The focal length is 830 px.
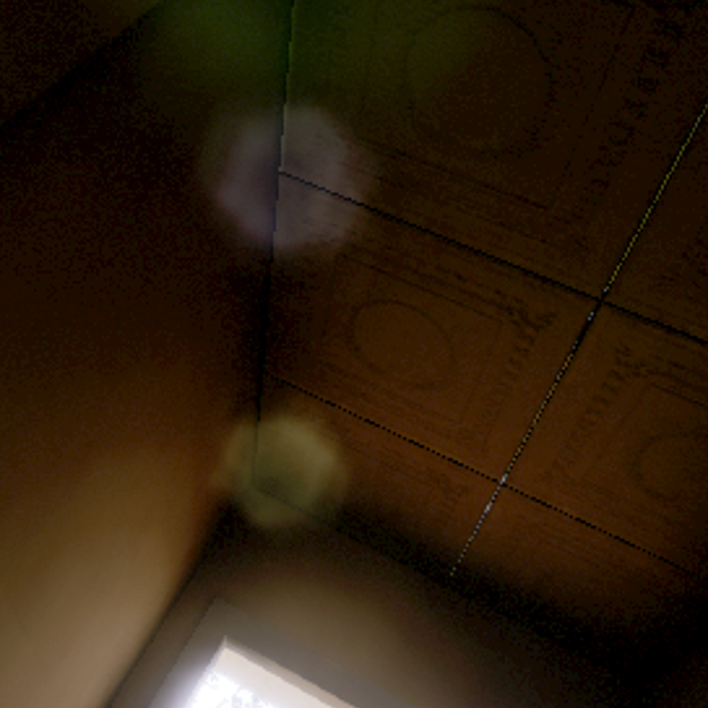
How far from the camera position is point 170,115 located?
1.75m

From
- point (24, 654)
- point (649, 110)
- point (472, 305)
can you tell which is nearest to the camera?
point (649, 110)

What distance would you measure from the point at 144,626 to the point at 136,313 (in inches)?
68.2

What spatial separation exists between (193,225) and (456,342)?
0.99 metres

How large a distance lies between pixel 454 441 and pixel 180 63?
5.86ft

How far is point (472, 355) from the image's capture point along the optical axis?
2.70 meters

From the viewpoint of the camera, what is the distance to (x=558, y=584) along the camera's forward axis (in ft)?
11.2

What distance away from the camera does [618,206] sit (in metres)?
2.11

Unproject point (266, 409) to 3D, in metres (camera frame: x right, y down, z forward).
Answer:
(-0.37, 0.23, 3.45)

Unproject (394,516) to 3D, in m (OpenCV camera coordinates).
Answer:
(0.16, 0.69, 3.60)

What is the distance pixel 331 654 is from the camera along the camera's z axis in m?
3.53

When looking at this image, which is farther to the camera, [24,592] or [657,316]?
[657,316]

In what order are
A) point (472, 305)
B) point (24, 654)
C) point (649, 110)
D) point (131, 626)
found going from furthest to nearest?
point (131, 626) > point (472, 305) > point (24, 654) > point (649, 110)

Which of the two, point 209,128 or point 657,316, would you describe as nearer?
point 209,128

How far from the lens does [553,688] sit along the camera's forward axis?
358 cm

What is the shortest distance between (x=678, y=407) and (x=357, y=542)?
1.80 metres

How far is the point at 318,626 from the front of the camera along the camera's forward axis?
3.59 meters

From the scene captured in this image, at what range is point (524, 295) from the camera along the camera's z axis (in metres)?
2.43

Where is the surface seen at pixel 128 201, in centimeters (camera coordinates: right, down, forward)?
(-48, -32, 173)

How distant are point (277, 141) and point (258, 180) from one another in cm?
13

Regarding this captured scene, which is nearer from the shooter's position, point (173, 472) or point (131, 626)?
point (173, 472)

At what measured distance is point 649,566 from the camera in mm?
3071

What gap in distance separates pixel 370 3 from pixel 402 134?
349 mm
